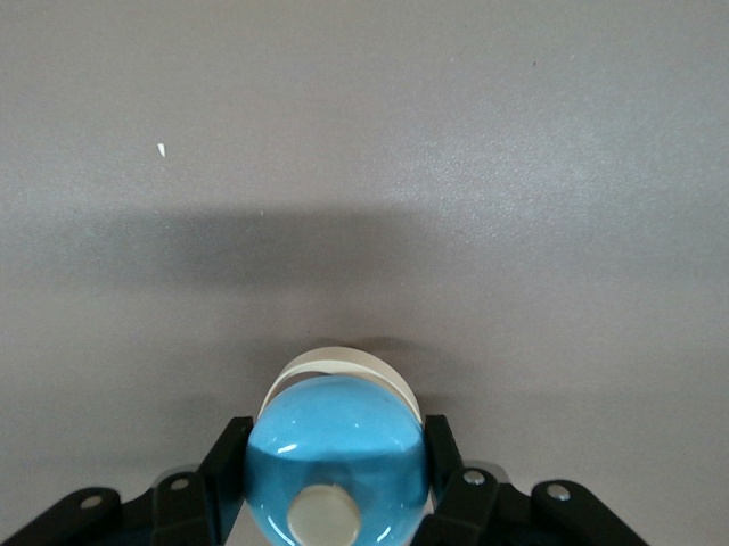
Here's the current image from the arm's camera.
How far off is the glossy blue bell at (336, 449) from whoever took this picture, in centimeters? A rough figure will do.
12 cm.
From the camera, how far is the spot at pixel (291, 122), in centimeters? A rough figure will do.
16 cm.
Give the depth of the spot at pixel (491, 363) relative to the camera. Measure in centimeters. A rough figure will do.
17 cm.
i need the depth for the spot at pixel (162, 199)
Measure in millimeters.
172 mm.
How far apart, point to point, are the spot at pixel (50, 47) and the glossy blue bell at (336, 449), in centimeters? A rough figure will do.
18 cm.
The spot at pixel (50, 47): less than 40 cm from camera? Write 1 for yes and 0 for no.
1
